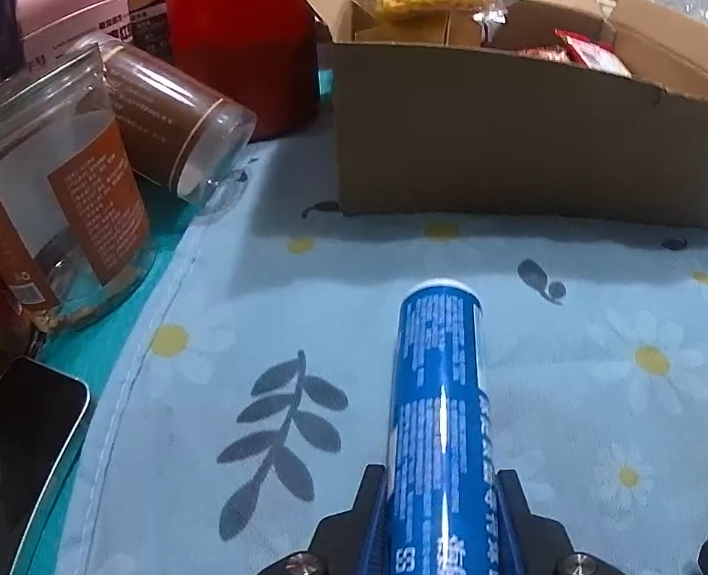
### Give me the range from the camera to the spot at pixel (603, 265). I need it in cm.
Close to 18.4 centimetres.

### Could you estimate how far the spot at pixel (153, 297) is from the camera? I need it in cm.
Roughly 18.1 centimetres.

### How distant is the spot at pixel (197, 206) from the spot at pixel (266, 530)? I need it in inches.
Straight line: 7.0 inches.

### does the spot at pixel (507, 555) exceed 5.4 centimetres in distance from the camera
yes

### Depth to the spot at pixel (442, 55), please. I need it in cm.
I'd estimate 15.8 centimetres.

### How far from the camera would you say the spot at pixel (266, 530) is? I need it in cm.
Maybe 11.1 centimetres.

